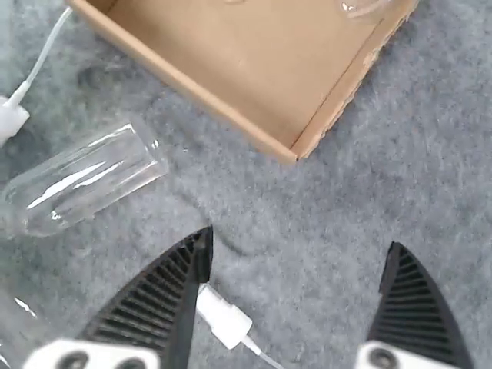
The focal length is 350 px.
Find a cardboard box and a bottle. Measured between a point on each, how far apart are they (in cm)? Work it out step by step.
Cardboard box: at (277, 65), depth ≈ 24.0 cm
Bottle: at (58, 194), depth ≈ 23.5 cm
Gap in the image plane ≈ 17.2 cm
Depth gap = 24.0 - 23.5 = 0.5 cm
Total distance = sqrt(gap in the image plane^2 + depth gap^2) = sqrt(17.2^2 + 0.5^2) = 17.2 cm
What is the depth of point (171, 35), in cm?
23.9
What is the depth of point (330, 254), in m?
0.240
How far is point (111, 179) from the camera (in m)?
0.235
